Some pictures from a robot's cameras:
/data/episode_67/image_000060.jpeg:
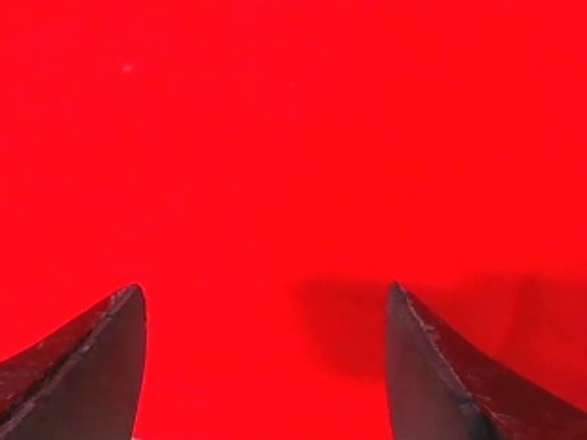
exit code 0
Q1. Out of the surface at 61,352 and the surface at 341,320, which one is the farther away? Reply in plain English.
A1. The surface at 341,320 is deeper.

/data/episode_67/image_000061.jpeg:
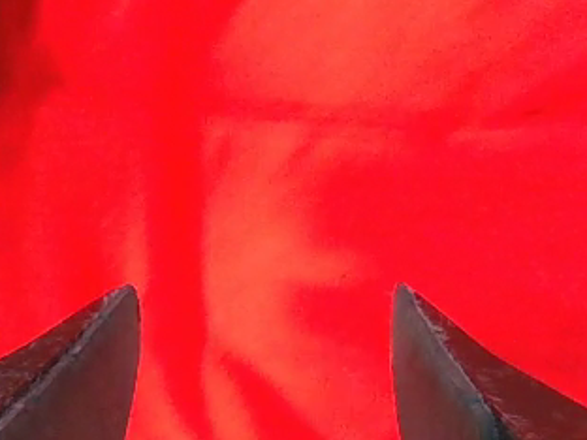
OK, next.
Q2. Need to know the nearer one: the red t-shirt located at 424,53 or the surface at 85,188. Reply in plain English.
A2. The closer one is the red t-shirt located at 424,53.

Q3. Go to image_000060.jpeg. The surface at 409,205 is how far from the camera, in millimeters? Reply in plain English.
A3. About 171 mm from the camera.

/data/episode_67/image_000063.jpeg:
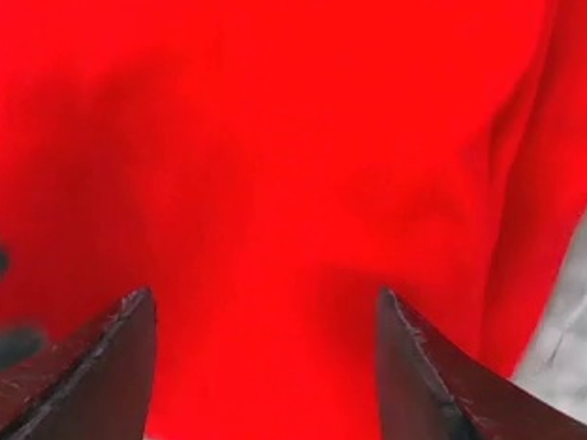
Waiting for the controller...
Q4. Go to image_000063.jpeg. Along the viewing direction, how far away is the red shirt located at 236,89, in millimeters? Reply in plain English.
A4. It's roughly 207 mm from the lens.

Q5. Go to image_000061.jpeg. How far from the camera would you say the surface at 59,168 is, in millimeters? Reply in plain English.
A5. I'd say 222 mm.

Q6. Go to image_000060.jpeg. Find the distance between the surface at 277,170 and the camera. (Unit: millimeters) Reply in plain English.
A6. Around 178 mm.

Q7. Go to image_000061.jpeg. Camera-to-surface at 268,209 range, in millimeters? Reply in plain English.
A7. Estimated at 209 mm.

